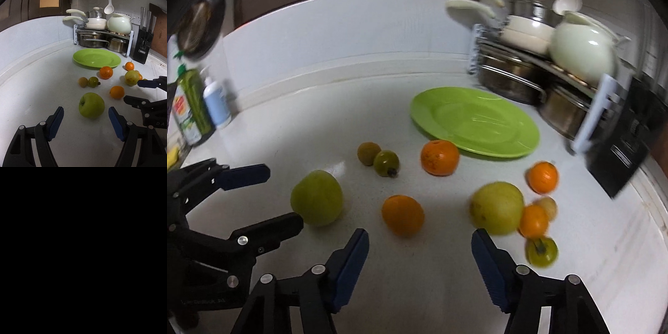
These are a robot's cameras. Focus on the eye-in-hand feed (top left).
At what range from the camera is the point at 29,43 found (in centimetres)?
30.9

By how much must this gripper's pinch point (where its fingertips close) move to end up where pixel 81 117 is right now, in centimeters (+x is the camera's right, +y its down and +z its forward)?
(-0.8, 2.9, 2.4)

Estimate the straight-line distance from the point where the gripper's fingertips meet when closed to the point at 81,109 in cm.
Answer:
0.9

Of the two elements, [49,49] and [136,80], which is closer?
[136,80]

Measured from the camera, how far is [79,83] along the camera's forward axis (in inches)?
8.26

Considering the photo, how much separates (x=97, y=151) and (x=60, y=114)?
96mm

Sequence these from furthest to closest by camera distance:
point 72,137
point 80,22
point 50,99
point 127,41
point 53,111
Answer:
point 80,22 > point 127,41 > point 50,99 > point 53,111 > point 72,137

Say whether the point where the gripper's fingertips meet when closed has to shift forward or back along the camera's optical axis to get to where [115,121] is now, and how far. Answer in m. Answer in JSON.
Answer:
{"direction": "back", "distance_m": 0.052}

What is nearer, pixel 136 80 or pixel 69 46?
pixel 136 80

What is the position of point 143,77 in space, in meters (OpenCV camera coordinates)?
(0.248, -0.030, 0.262)

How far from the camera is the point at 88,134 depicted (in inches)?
4.88

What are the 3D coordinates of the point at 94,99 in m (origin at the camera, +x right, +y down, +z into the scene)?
(0.019, 0.027, 0.131)

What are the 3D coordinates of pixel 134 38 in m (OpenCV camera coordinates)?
(0.389, -0.356, 0.443)

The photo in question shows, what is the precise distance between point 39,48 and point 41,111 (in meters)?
0.379

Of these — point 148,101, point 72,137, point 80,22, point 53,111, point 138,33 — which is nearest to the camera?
point 148,101

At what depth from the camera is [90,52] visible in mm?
406

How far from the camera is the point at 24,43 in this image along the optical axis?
28.8 cm

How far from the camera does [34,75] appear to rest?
27.3 cm

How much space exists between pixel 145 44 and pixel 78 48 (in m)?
0.429

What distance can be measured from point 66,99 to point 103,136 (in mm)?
119

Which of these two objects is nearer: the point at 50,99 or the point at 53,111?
the point at 53,111

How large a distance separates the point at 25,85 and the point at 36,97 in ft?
0.287

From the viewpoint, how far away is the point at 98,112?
0.128m

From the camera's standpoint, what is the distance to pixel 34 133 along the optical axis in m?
0.054

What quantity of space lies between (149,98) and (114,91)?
5.32 inches

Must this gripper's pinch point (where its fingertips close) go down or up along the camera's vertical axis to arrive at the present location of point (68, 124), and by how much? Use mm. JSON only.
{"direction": "down", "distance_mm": 40}

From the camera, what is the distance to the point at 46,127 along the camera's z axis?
64 millimetres
